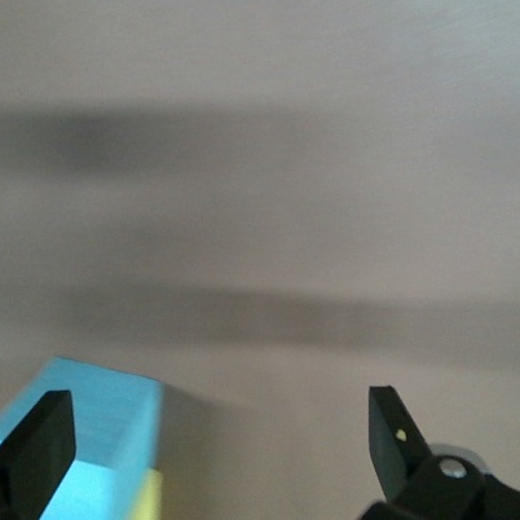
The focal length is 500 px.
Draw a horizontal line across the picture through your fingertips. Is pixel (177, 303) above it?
yes
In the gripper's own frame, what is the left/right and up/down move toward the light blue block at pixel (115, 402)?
2.2 in to the left, 1.6 in down
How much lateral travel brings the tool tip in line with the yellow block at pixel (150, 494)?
1.8 in to the left
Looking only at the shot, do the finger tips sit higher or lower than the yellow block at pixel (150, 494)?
higher
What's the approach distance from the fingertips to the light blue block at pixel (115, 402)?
2.8 in
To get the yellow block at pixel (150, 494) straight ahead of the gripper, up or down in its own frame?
down
